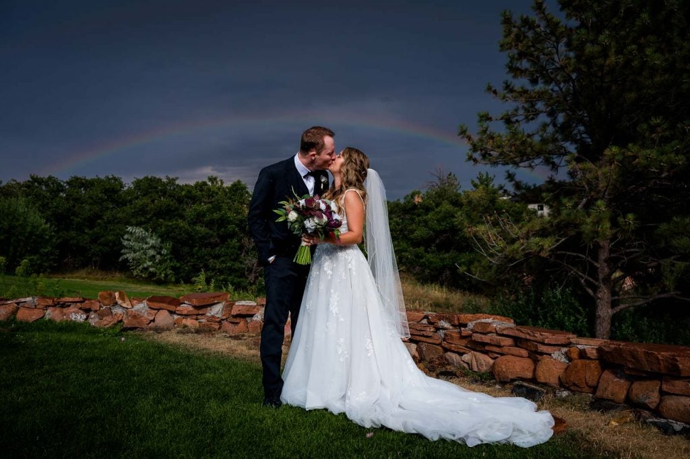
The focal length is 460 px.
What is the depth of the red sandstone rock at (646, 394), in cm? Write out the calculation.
Endpoints: (628, 394), (660, 394)
Physical size ≈ 29.8 cm
Size in the image = 660 − 628 = 32 px
Distance = focal length × physical size ÷ size in the image = 460 × 29.8 ÷ 32 = 428.4 cm
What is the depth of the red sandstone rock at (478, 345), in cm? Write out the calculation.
Endpoints: (467, 346), (487, 350)
Physical size ≈ 27.0 cm
Size in the image = √((487 − 467)² + (350 − 346)²) = 20 px
Distance = focal length × physical size ÷ size in the image = 460 × 27.0 ÷ 20 = 621.0 cm
